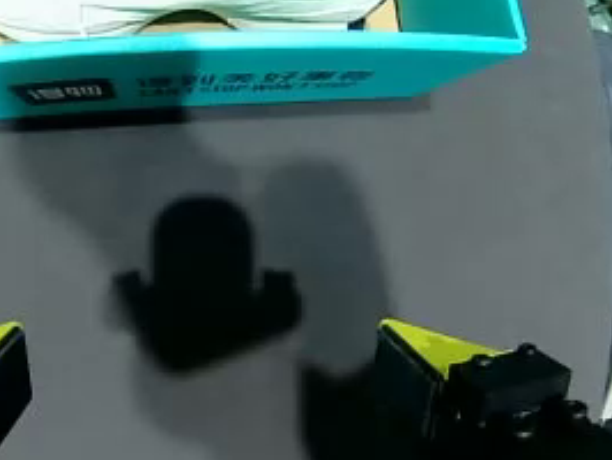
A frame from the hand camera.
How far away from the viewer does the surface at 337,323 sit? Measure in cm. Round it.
The camera is 37 centimeters from the surface at 337,323.
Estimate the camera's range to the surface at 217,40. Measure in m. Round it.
Estimated at 0.20 meters.
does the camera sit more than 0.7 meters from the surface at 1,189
no
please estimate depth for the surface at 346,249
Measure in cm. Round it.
Roughly 37 centimeters from the viewpoint.
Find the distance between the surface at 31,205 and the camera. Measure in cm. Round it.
30 centimeters from the camera.
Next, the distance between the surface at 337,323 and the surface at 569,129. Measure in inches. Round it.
It's about 12 inches.
